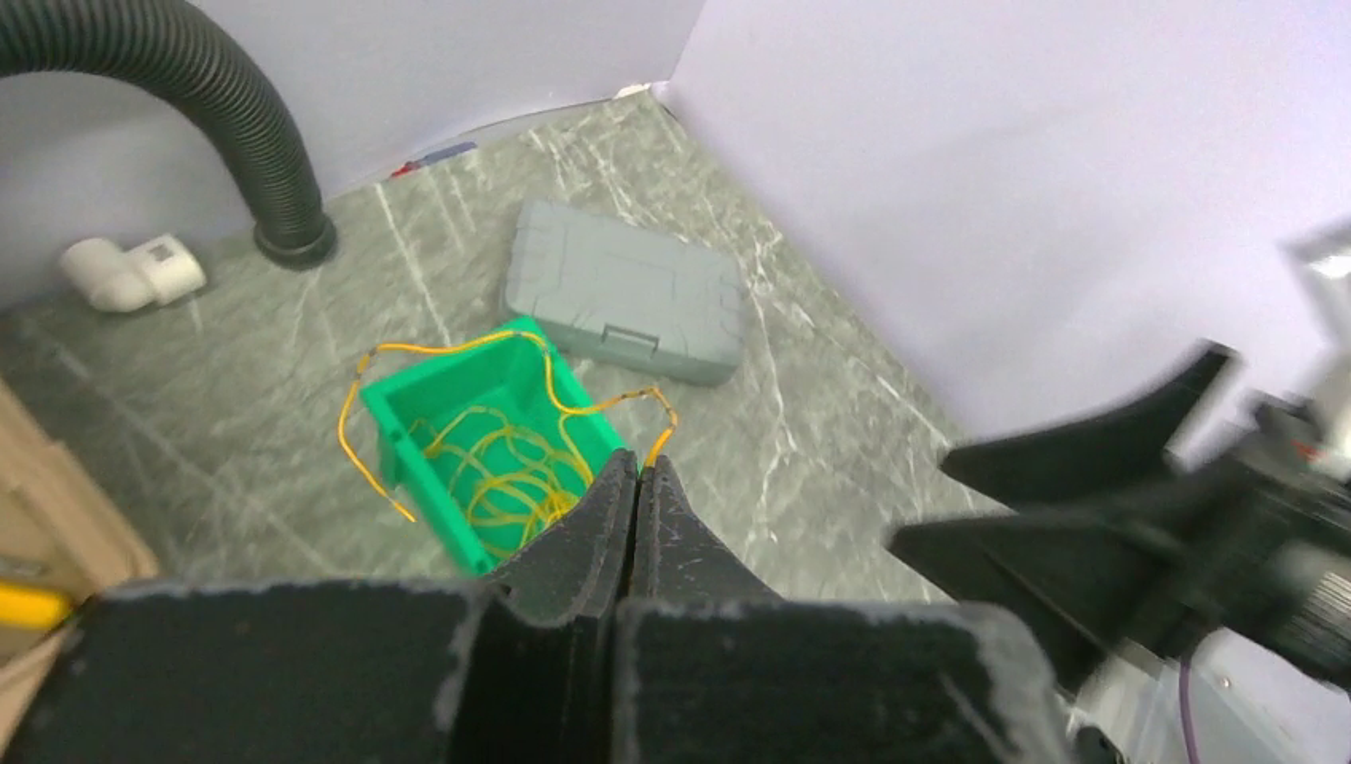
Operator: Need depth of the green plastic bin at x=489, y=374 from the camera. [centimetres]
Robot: ~47.6 centimetres
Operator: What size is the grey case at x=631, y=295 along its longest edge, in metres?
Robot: ~0.194 metres
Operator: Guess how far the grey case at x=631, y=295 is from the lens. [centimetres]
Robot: ~54.2 centimetres
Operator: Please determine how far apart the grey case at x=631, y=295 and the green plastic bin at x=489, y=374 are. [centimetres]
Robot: ~13.1 centimetres
